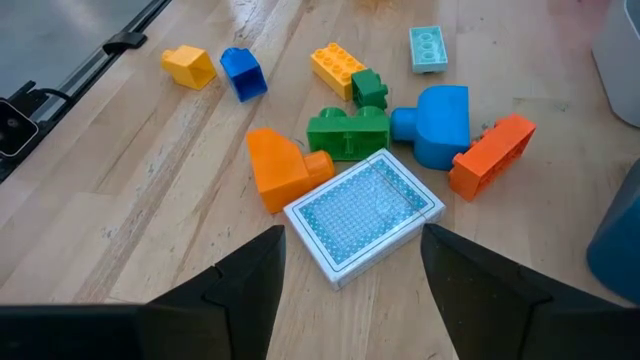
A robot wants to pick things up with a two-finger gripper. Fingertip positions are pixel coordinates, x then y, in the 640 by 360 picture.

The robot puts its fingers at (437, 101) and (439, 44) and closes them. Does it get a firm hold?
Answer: No

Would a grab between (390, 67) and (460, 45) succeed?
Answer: Yes

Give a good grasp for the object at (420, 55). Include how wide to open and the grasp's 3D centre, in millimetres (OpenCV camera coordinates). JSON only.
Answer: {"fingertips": [[399, 55], [453, 52]], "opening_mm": 53, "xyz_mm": [107, -131, 331]}

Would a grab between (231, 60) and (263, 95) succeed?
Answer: Yes

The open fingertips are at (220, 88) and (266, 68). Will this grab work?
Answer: Yes

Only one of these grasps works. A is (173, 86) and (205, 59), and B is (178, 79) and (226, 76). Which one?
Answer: A

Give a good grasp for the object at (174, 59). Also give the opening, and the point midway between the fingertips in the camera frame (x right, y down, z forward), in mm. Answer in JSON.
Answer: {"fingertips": [[179, 91], [223, 65]], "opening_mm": 57, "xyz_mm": [-131, -114, 355]}

